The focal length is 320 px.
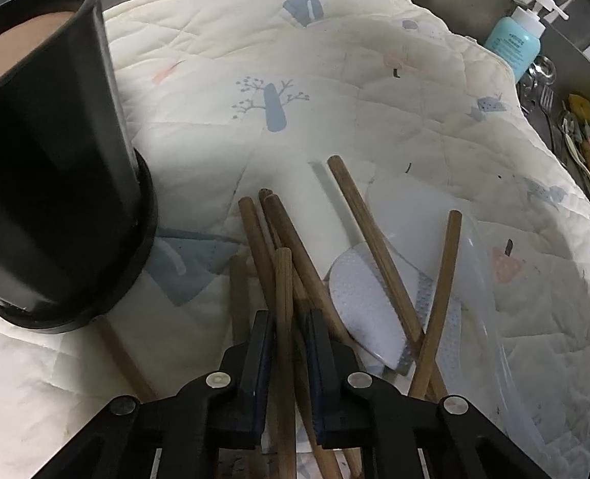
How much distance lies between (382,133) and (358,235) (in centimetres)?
8.6

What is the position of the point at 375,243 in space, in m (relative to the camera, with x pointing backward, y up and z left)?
(-0.148, -0.002, -0.038)

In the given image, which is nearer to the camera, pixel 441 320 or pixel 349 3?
pixel 441 320

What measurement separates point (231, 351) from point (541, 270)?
0.705ft

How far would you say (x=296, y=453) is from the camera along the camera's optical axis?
0.358 feet

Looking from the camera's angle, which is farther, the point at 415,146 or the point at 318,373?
the point at 415,146

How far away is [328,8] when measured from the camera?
0.833 feet

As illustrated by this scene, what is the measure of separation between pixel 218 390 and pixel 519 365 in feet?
0.56

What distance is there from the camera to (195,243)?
5.69 inches

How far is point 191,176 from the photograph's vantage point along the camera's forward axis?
16.0 cm

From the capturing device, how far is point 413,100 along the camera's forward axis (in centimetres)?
23.2

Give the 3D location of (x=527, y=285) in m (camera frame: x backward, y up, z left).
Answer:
(-0.169, -0.031, -0.156)

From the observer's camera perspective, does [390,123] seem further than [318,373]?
Yes

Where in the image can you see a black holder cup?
(8, 188)

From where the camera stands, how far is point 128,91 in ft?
0.59

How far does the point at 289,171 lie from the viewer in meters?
0.17

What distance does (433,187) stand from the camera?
0.19 m

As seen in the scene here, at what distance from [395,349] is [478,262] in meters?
0.08
